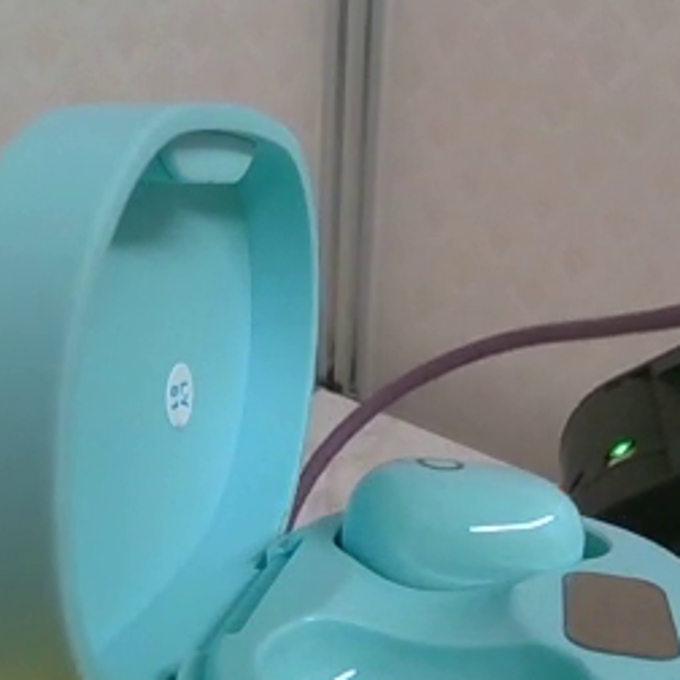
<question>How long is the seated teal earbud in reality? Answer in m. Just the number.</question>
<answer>0.020</answer>
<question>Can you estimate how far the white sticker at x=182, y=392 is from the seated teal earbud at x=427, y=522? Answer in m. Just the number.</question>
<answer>0.024</answer>
